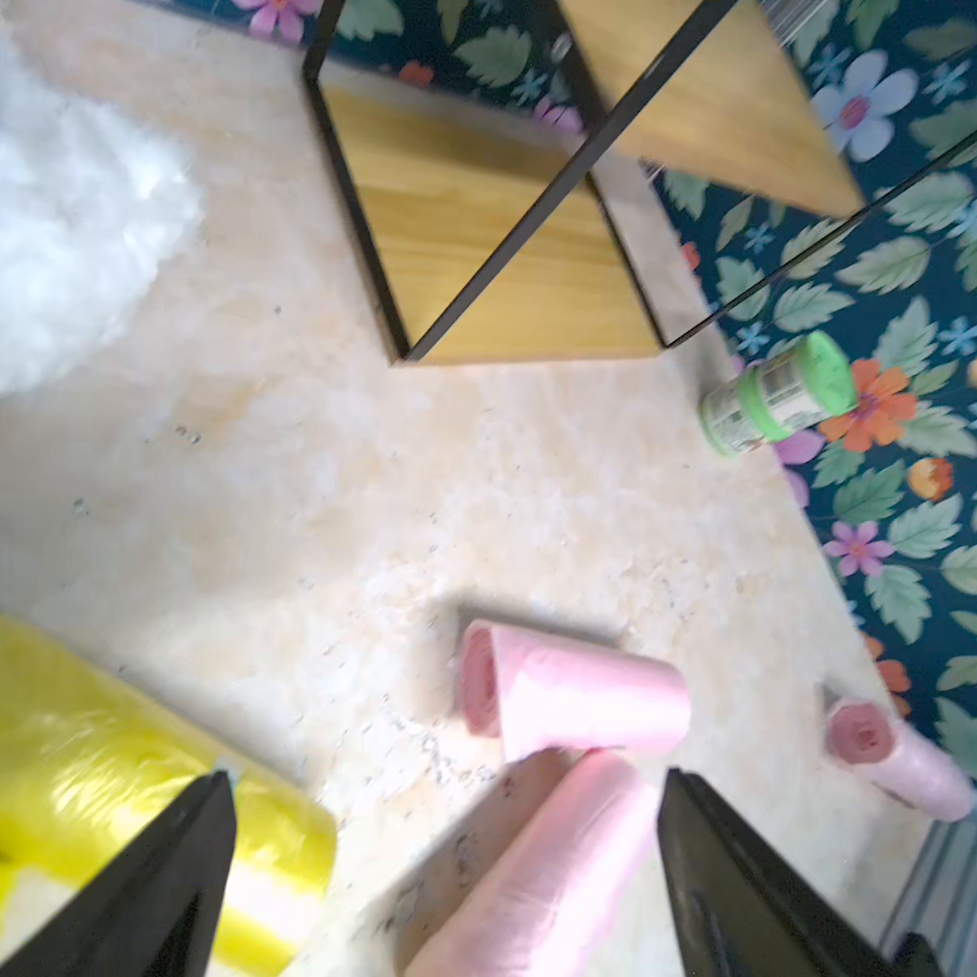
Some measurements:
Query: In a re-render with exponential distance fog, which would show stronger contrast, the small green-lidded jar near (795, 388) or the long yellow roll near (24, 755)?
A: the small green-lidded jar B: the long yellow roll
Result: B
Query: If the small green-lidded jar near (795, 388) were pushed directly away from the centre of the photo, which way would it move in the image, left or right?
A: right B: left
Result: A
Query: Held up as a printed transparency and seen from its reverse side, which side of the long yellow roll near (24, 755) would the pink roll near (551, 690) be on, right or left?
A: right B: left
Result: B
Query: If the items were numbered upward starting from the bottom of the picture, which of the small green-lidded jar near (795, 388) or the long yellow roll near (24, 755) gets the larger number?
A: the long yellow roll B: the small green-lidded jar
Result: B
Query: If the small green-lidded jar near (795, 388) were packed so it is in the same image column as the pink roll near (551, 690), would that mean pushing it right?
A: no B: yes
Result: A
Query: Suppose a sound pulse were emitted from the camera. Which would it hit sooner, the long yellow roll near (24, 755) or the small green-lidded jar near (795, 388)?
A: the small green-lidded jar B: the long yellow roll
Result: B
